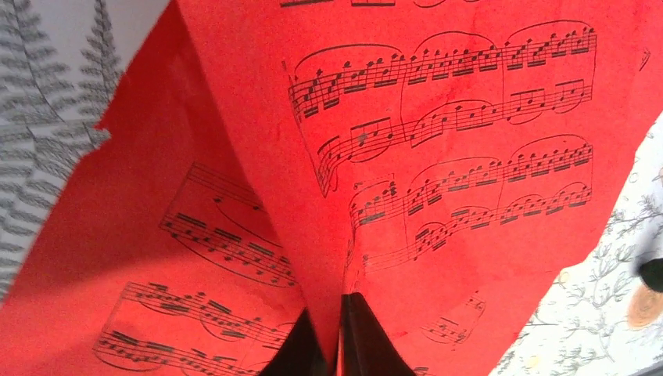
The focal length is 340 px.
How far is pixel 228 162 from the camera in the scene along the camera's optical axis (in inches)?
4.26

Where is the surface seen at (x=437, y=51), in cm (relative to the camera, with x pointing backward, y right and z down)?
(-12.1, 3.8, -4.9)

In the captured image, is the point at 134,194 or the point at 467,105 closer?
the point at 134,194

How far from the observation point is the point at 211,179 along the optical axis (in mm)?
108

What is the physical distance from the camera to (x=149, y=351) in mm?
119

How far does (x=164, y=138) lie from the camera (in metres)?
0.101

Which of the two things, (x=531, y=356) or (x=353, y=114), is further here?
(x=531, y=356)

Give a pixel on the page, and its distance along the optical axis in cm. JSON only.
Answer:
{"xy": [438, 157], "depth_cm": 13.4}

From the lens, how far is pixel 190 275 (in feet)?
0.381

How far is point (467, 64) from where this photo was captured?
0.416 feet

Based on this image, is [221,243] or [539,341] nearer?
[221,243]

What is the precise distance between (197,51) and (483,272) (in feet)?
0.497

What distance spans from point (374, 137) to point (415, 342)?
4.02 inches

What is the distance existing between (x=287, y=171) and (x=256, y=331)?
0.064 m

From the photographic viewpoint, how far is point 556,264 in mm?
175

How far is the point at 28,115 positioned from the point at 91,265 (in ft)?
0.153

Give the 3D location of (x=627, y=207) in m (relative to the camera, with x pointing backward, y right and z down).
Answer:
(-0.184, 0.162, 0.011)

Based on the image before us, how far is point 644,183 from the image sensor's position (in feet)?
0.601
